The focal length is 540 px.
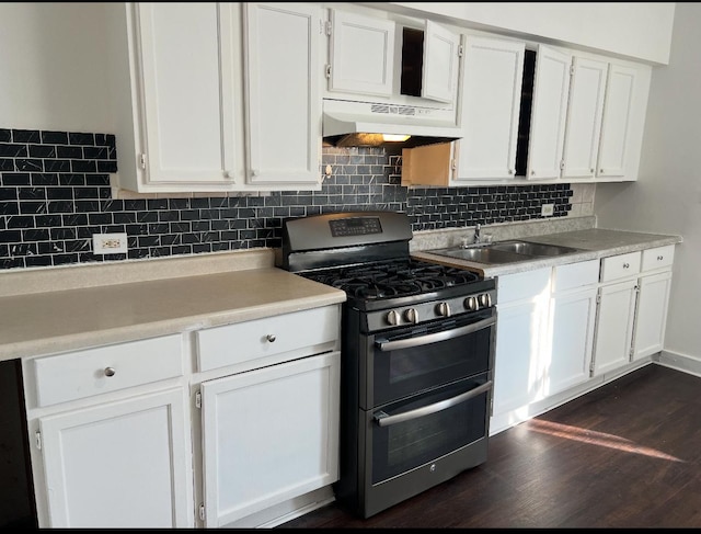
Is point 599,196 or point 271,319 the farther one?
point 599,196

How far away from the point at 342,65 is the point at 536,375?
6.26 ft

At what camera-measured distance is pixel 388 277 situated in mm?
2402

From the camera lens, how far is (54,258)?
6.85 feet

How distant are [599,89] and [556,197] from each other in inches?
32.1

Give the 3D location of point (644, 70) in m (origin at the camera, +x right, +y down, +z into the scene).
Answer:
(2.02, -1.35, 3.74)

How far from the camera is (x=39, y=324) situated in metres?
1.67

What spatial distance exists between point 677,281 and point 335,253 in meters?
2.69

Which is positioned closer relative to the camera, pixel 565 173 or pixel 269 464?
pixel 269 464

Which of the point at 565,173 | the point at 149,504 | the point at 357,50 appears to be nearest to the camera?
the point at 149,504

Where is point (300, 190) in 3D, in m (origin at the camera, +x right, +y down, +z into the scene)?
(-0.22, -0.33, 2.36)

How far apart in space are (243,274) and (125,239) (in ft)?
1.66

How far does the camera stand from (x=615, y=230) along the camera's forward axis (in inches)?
163

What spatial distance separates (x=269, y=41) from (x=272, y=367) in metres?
1.23

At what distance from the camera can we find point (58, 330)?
63.1 inches

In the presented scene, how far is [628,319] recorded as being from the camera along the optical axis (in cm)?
355

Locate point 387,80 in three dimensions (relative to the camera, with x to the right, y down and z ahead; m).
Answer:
(0.16, -0.84, 2.45)

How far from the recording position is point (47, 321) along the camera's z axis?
169 cm

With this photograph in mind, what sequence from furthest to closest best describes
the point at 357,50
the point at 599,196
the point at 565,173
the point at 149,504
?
the point at 599,196
the point at 565,173
the point at 357,50
the point at 149,504

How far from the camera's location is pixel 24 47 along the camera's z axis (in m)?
1.95

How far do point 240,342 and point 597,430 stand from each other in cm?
216

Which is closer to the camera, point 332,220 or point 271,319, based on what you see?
point 271,319

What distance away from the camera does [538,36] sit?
2.94 metres
